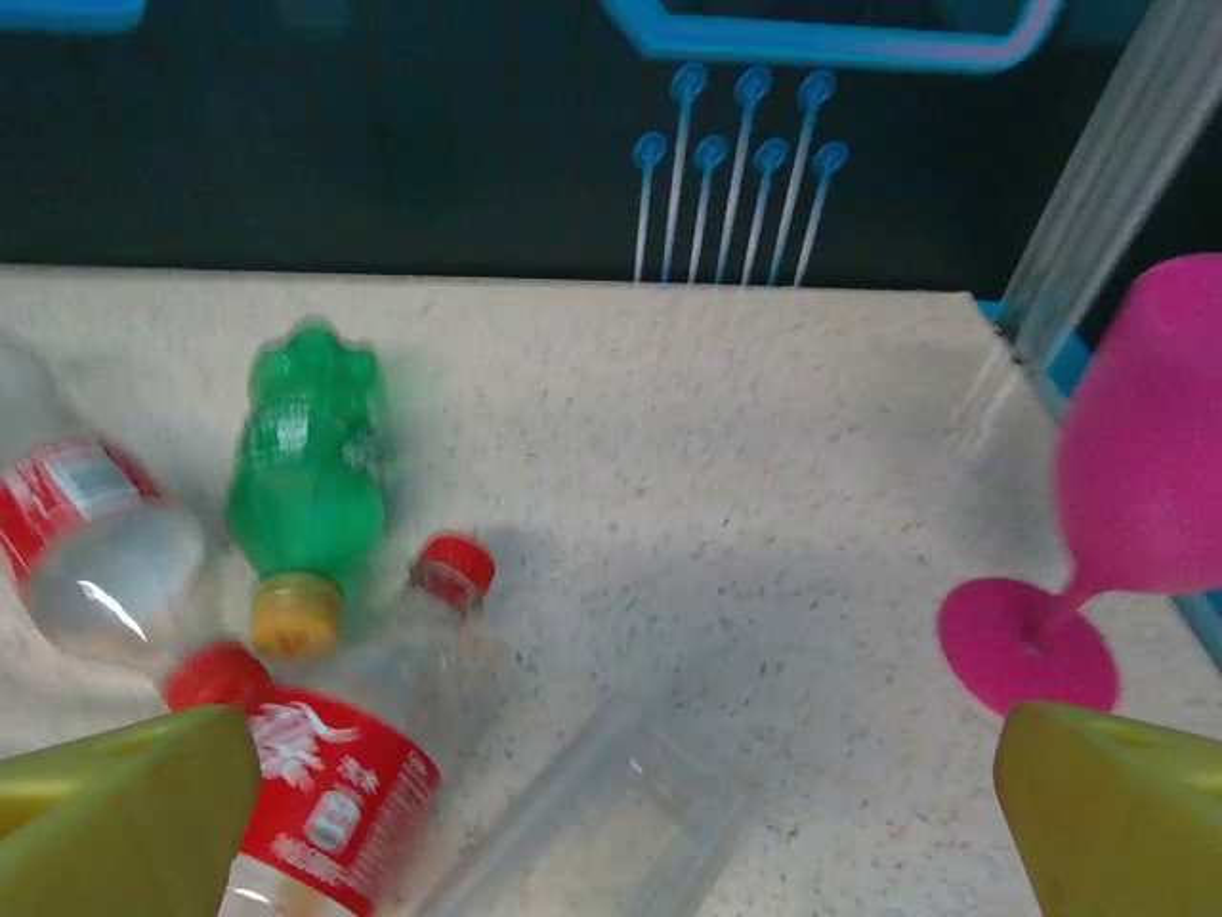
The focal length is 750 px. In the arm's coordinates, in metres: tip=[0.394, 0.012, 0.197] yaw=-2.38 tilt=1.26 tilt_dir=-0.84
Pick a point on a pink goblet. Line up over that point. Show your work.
Pink goblet: at (1146, 442)
Spot straight below the gripper: below the picture
Offset right in the picture ≈ 0.151 m
Offset up in the picture ≈ 0.109 m
Picture right, in the arm's axes = (cos(yaw), sin(yaw)) = (cos(-2.38), sin(-2.38)) = (-0.724, -0.690)
Picture up, in the arm's axes = (-sin(yaw), cos(yaw)) = (0.690, -0.724)
Move = offset right × picture right + offset up × picture up = 0.151 × (-0.724, -0.690) + 0.109 × (0.690, -0.724) = (-0.034, -0.183) m
New position = tip + move = (0.394, 0.012) + (-0.034, -0.183) = (0.360, -0.171) m
Length of the move = √((-0.034)² + (-0.183)²) = 0.186 m
Lined up already (within 0.02 m)? 0.186 ≥ 0.02, so no
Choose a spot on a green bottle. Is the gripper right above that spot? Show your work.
Green bottle: at (306, 459)
Spot straight below the gripper: below the picture
Offset right in the picture ≈ -0.113 m
Offset up in the picture ≈ 0.167 m
Picture right, in the arm's axes = (cos(yaw), sin(yaw)) = (cos(-2.38), sin(-2.38)) = (-0.724, -0.690)
Picture up, in the arm's axes = (-sin(yaw), cos(yaw)) = (0.690, -0.724)
Move = offset right × picture right + offset up × picture up = -0.113 × (-0.724, -0.690) + 0.167 × (0.690, -0.724) = (0.197, -0.043) m
New position = tip + move = (0.394, 0.012) + (0.197, -0.043) = (0.591, -0.031) m
Length of the move = √(0.197² + (-0.043)²) = 0.202 m
Lined up (within 0.02 m)? 0.202 ≥ 0.02, so no
